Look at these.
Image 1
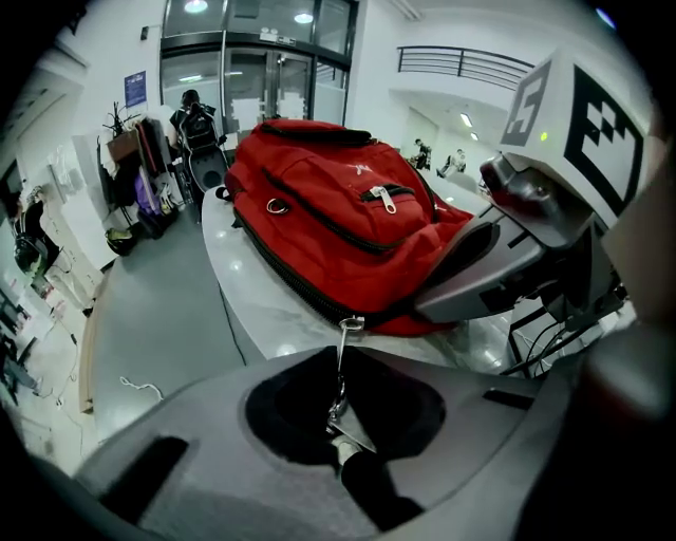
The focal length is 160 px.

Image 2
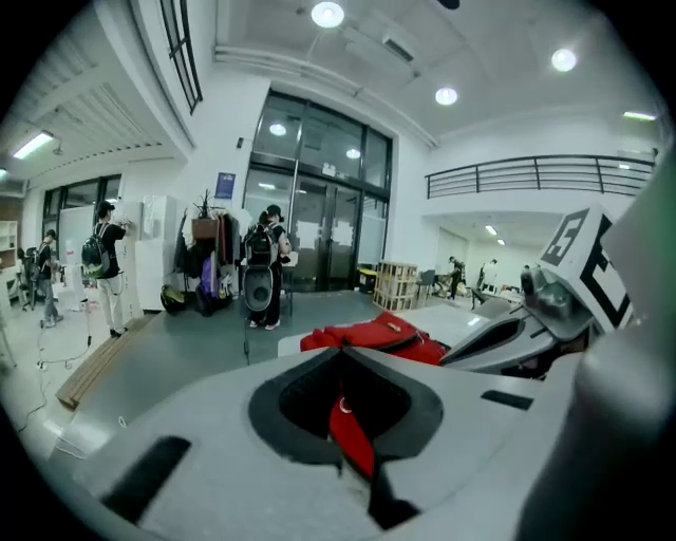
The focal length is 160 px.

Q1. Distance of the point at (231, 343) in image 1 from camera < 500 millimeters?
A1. no

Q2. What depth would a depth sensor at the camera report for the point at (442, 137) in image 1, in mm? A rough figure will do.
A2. I'd say 4564 millimeters.

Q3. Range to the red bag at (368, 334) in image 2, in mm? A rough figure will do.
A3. Looks like 332 millimeters.

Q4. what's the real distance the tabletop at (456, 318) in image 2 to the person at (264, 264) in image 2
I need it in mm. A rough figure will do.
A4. Close to 1692 millimeters.

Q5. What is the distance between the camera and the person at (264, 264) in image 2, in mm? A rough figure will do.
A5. About 1579 millimeters.

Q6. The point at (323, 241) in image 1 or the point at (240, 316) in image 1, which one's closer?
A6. It's the point at (240, 316) in image 1.

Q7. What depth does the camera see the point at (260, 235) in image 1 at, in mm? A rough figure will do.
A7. It's about 163 millimeters away.

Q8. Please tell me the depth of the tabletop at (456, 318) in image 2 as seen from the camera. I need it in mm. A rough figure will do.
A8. 775 millimeters.

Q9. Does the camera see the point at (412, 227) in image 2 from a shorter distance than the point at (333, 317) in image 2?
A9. no

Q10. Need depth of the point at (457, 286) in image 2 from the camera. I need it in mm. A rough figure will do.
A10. It's about 4949 millimeters away.

